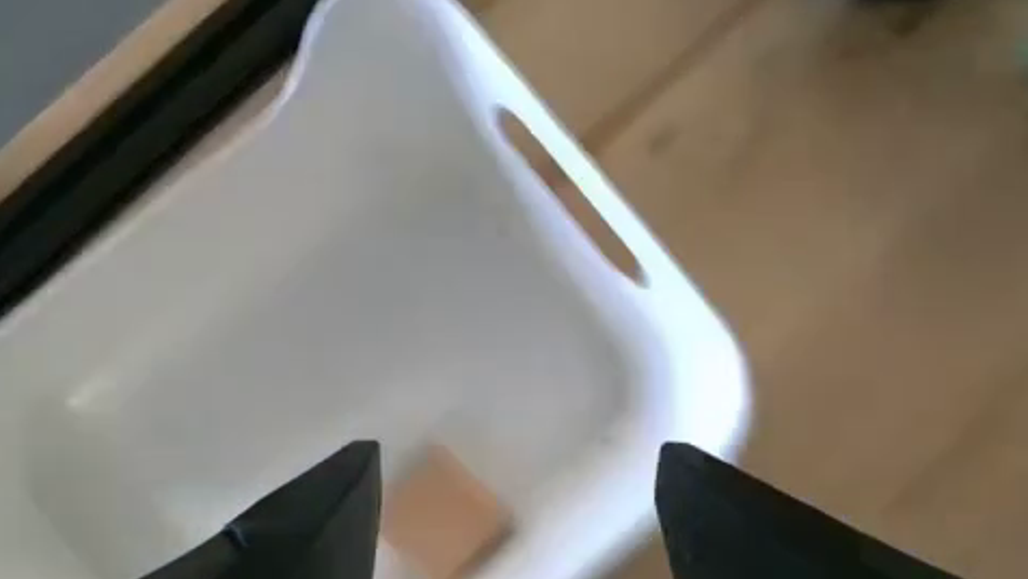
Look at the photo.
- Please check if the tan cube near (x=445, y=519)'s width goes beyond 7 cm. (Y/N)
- N.
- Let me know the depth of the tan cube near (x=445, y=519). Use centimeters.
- 20.2 cm.
